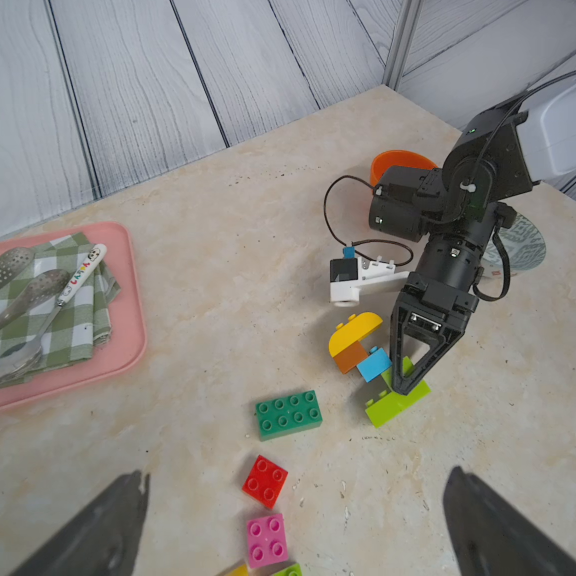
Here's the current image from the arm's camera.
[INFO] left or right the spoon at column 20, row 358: left
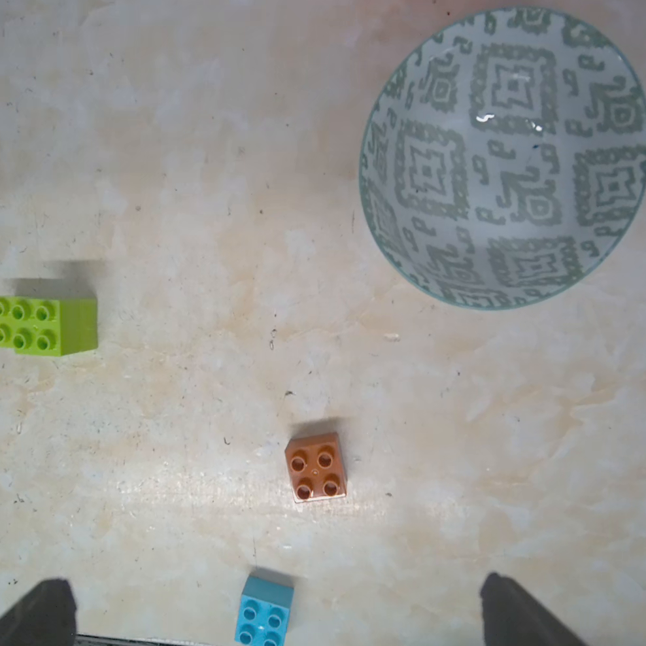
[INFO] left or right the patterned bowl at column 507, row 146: right
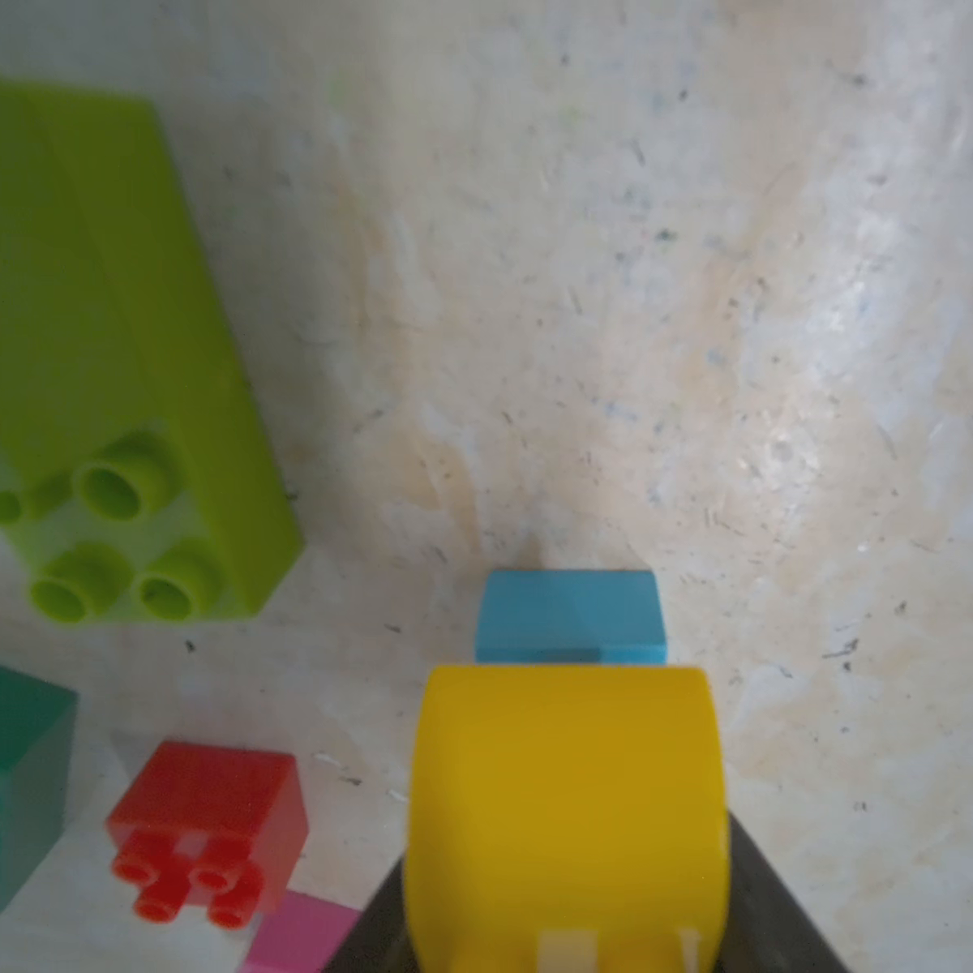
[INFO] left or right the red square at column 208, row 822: left
